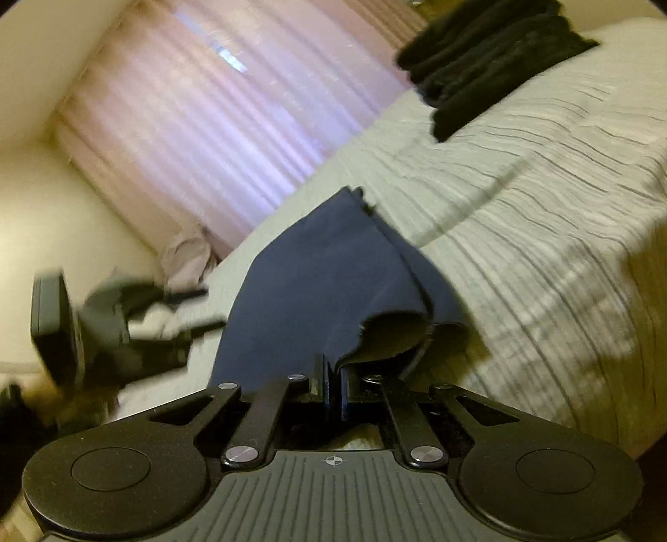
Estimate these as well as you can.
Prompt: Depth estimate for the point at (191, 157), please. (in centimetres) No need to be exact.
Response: 177 centimetres

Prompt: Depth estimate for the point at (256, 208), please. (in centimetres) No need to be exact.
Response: 191 centimetres

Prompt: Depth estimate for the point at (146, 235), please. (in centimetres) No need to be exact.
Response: 208 centimetres

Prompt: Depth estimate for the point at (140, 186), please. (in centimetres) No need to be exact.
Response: 189 centimetres

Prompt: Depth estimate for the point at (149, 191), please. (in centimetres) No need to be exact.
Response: 191 centimetres

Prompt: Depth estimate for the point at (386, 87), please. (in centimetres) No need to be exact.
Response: 150 centimetres

